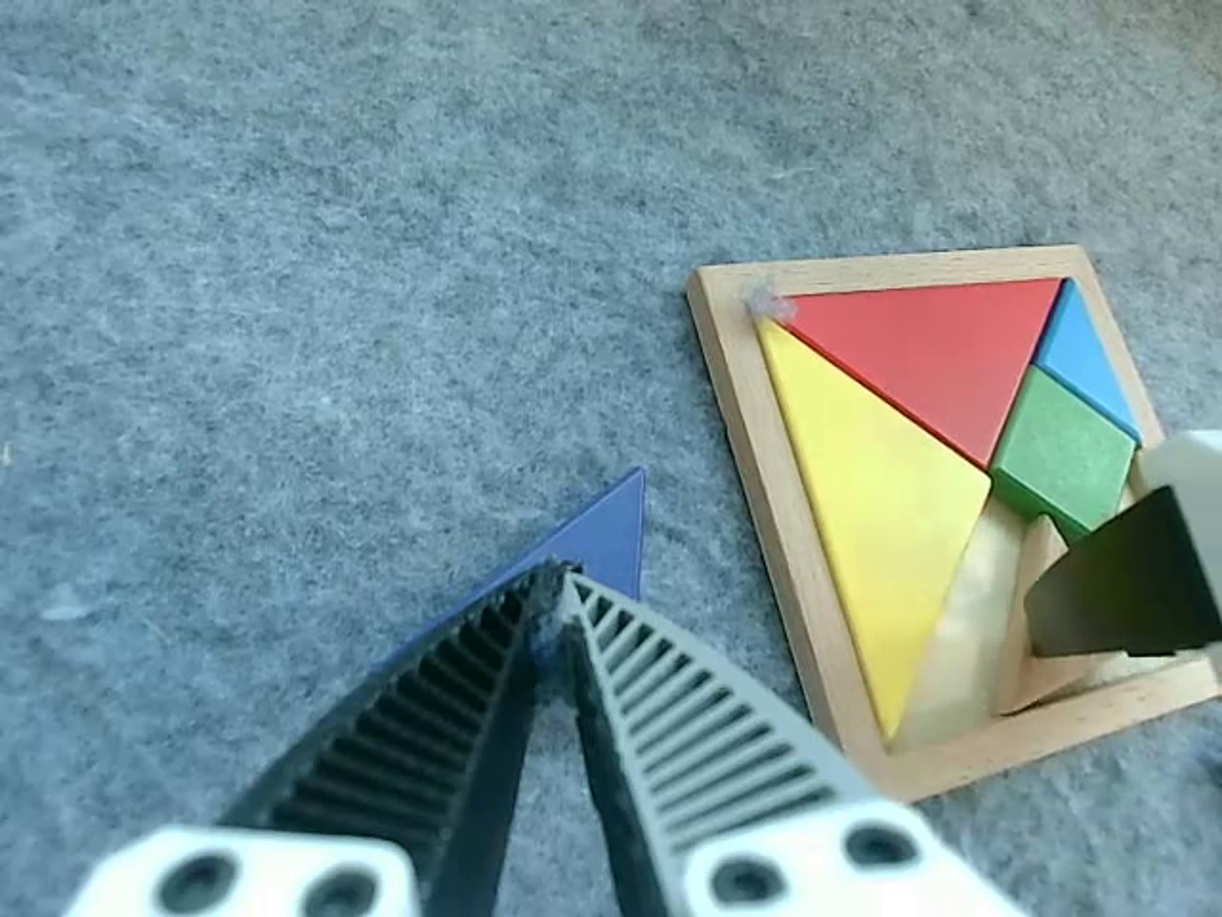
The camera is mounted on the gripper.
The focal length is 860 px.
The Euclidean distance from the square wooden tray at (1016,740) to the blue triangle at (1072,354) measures 0.095 m.
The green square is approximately 0.031 m in width.
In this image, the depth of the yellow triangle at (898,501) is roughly 0.184 m.
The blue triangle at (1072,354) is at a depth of 0.212 m.
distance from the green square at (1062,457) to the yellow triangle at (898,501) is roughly 0.046 m
